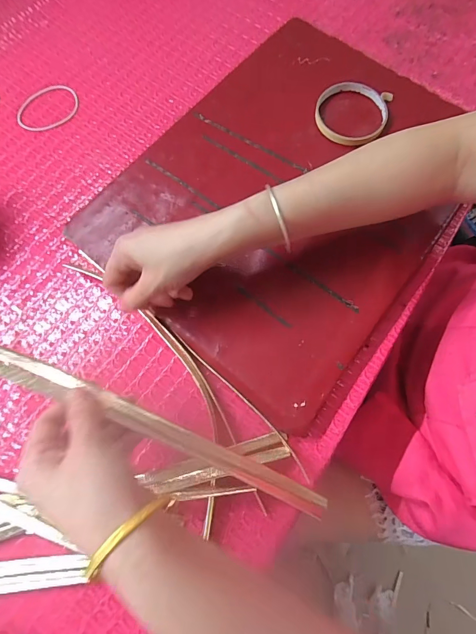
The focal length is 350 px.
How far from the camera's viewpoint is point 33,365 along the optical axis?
292 mm

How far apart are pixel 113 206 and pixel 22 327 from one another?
0.482 feet

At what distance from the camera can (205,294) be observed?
13.53 inches

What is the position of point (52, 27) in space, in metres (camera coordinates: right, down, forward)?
(-0.245, -0.398, 0.485)

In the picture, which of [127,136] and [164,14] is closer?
[127,136]

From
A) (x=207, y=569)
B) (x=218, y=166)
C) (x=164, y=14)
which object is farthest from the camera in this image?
(x=164, y=14)

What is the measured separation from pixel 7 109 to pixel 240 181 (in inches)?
12.39

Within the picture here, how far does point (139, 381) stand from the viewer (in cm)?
35.3

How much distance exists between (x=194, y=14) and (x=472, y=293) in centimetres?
52.3

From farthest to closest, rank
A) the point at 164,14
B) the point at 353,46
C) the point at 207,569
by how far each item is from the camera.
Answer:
the point at 164,14
the point at 353,46
the point at 207,569

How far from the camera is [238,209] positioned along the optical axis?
0.843 ft

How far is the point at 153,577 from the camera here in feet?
0.645

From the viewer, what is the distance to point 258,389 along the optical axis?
1.050 ft

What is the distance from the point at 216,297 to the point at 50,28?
1.518 ft

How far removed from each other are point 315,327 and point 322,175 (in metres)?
0.137

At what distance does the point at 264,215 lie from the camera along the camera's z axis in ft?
0.837

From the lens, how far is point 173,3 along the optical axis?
18.64 inches

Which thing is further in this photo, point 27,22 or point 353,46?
point 27,22

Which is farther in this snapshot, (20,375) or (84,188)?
(84,188)

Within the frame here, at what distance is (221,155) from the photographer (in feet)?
1.245

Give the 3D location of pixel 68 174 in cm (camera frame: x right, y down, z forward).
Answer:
(-18.7, -16.8, 42.2)

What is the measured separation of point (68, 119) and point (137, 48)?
0.136 metres

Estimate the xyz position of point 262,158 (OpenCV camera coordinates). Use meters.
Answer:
(0.031, -0.177, 0.371)
